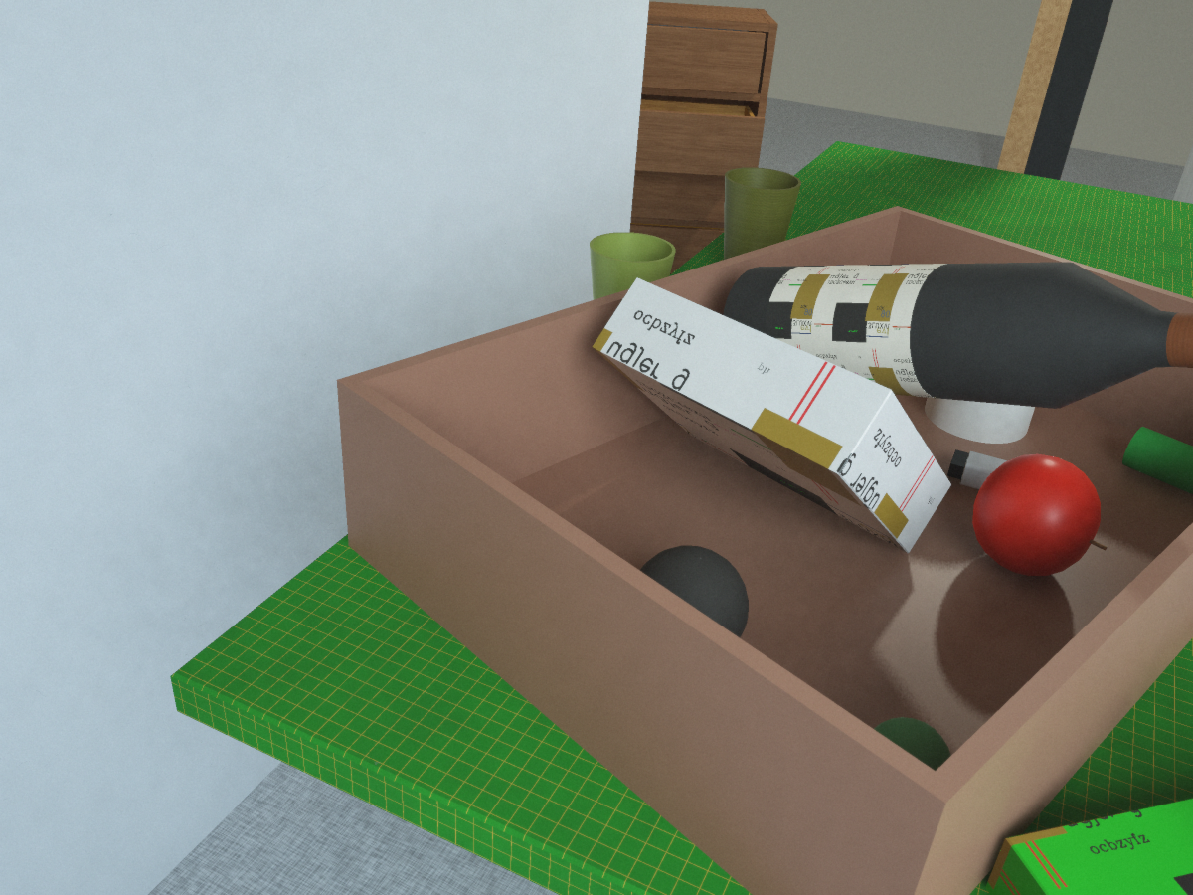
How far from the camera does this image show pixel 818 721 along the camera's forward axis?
396 millimetres

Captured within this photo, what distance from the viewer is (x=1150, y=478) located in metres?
0.80

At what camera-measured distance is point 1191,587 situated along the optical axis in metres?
0.55

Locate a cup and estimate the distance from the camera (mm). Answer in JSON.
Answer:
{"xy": [757, 208], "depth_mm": 1055}

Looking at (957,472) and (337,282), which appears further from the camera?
(337,282)

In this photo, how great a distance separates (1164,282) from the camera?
1.19 meters

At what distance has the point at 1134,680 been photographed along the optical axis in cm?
54.8

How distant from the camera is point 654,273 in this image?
888 millimetres

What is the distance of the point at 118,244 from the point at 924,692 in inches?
28.81

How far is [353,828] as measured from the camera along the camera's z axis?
125.5 cm

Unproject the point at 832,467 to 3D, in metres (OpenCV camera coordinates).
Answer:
(0.130, 0.011, 0.568)

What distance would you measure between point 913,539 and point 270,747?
41.9cm

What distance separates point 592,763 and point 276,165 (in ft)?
2.42

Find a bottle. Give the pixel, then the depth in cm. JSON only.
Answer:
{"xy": [966, 327], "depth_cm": 62.1}

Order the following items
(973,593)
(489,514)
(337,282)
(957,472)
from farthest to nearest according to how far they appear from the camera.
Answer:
1. (337,282)
2. (957,472)
3. (973,593)
4. (489,514)

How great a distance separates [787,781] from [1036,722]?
102 mm

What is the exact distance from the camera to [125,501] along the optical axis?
967mm

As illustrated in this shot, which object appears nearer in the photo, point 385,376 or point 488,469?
point 488,469

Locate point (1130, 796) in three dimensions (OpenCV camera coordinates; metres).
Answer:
(0.273, 0.178, 0.527)
